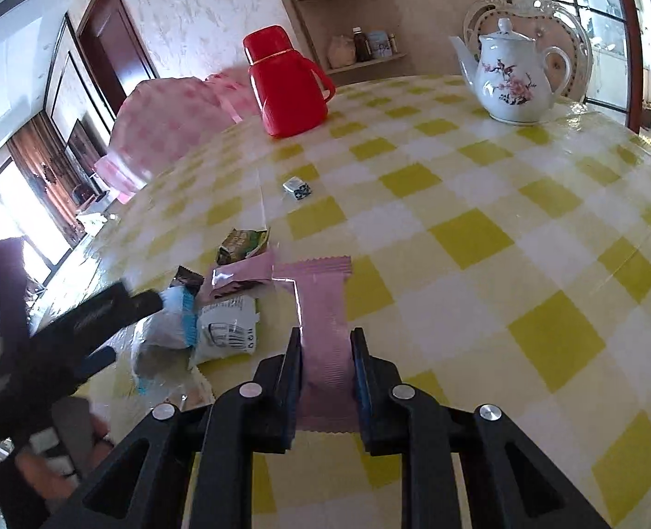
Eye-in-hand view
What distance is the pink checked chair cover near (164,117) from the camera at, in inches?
around 37 in
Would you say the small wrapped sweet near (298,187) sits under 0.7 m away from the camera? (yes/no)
yes
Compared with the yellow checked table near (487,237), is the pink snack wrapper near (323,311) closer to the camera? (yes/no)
yes
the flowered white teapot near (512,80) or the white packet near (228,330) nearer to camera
the white packet
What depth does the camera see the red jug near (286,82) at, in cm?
around 46 cm
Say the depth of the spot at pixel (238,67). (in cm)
around 105 cm
